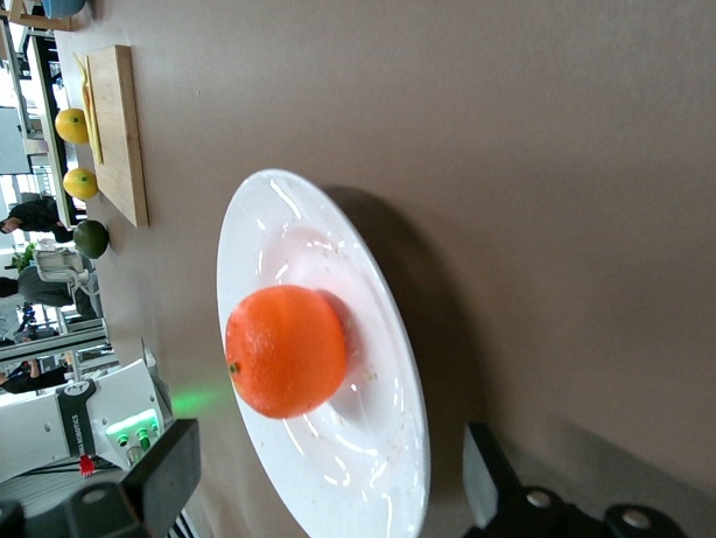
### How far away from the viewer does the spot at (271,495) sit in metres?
0.424 m

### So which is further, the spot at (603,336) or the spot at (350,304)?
The spot at (350,304)

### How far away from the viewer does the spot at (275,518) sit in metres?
0.421 m

